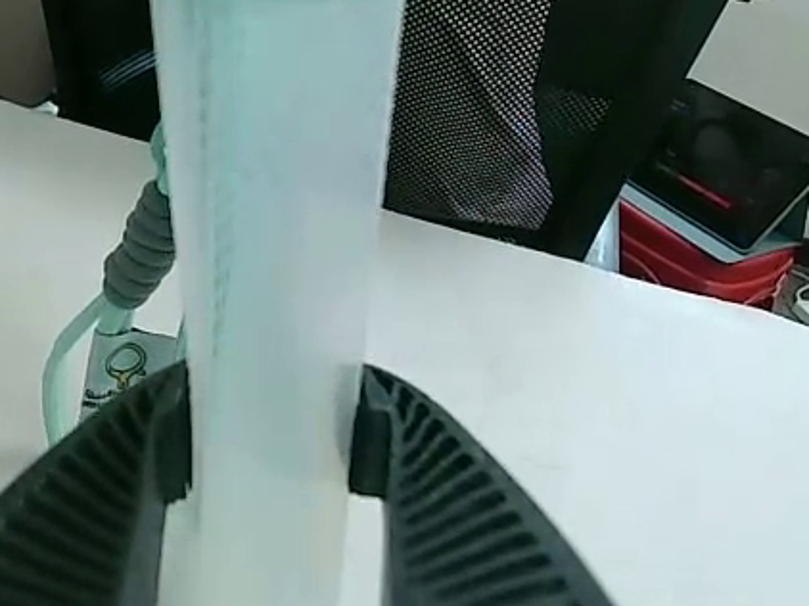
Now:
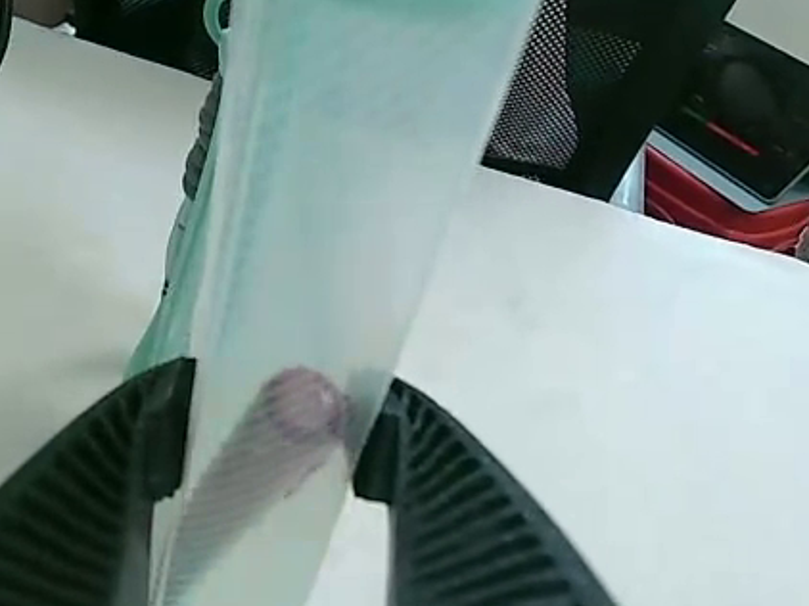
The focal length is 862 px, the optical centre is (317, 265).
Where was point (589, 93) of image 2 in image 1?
[559, 154]
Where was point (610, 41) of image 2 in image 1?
[576, 104]
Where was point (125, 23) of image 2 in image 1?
[105, 101]
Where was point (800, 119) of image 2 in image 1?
[769, 171]
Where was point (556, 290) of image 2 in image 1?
[533, 349]
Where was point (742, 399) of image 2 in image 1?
[718, 452]
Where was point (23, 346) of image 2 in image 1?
[9, 423]
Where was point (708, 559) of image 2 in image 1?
out of view
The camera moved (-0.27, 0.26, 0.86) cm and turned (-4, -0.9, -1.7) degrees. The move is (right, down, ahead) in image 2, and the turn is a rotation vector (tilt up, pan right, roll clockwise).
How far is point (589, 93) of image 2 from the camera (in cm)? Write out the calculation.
In image 1: (559, 154)
Lens distortion: small
Without the rotation = (559, 154) rotated by (4, 0.9, 1.7) degrees = (581, 99)
Disparity in x = 581 - 589 = -8 px, too small to triangulate
Estimated depth ≈ 61.9 cm
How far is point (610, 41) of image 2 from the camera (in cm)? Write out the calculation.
In image 1: (576, 104)
Lens distortion: small
Without the rotation = (576, 104) rotated by (4, 0.9, 1.7) degrees = (601, 48)
Disparity in x = 601 - 610 = -9 px, too small to triangulate
Estimated depth ≈ 58.4 cm
